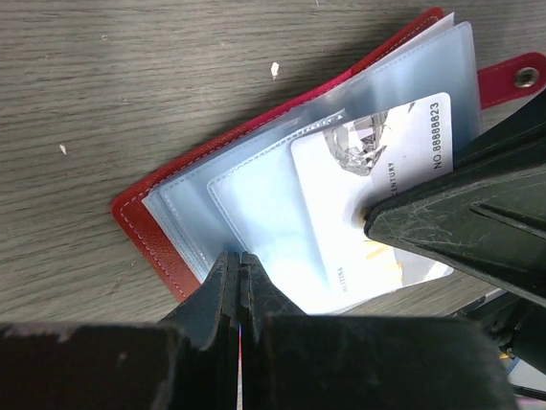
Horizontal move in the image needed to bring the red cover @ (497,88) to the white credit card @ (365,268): left.
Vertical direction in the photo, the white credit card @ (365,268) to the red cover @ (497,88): up.
